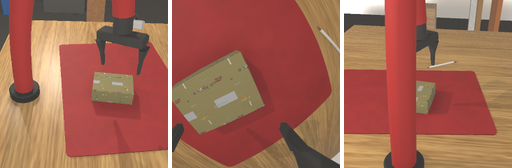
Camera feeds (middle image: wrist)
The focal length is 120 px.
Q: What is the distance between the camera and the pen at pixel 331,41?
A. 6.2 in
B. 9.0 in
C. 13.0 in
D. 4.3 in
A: B
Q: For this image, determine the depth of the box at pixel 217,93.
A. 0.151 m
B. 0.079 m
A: A
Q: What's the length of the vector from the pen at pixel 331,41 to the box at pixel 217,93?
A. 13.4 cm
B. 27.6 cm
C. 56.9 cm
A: B
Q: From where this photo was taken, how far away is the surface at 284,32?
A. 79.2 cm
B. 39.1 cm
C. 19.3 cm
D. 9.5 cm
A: C
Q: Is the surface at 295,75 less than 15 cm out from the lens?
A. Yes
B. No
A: B
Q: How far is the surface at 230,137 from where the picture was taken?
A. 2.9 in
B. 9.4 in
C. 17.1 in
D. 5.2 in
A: B
